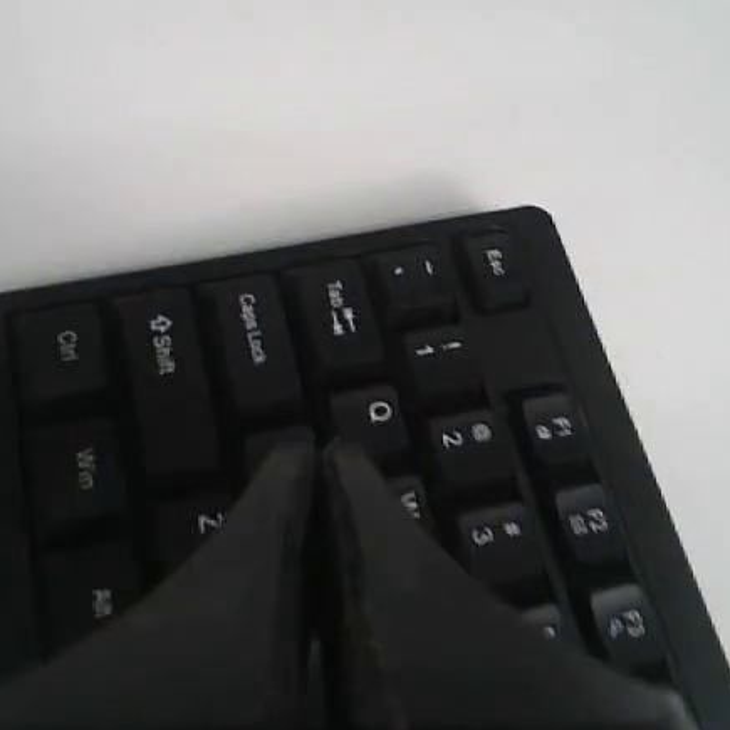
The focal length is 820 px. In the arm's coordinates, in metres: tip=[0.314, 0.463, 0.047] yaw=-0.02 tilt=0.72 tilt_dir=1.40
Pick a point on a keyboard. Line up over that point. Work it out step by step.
Keyboard: at (111, 408)
Going straight down, the gripper lands at: (270, 565)
Offset right in the image ≈ -0.035 m
Offset up in the image ≈ 0.028 m
Image right, in the arm's axes = (cos(yaw), sin(yaw)) = (cos(-0.02), sin(-0.02)) = (1.000, -0.020)
Image up, in the arm's axes = (-sin(yaw), cos(yaw)) = (0.020, 1.000)
Move = offset right · image right + offset up · image up = -0.035 · (1.000, -0.020) + 0.028 · (0.020, 1.000) = (-0.034, 0.029) m
Goal = tip + move = (0.314, 0.463) + (-0.034, 0.029) = (0.280, 0.492) m
Distance to move = √((-0.034)² + 0.029²) = 0.045 m
Lined up already (within 0.02 m)? 0.045 ≥ 0.02, so no
